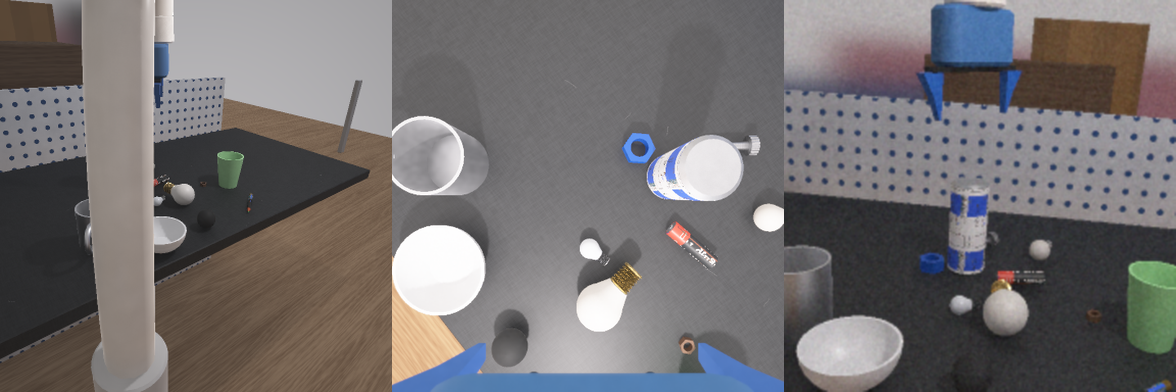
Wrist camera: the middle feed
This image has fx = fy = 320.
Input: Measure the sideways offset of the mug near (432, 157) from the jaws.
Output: 19 centimeters to the left
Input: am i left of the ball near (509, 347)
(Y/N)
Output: N
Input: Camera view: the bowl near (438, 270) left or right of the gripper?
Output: left
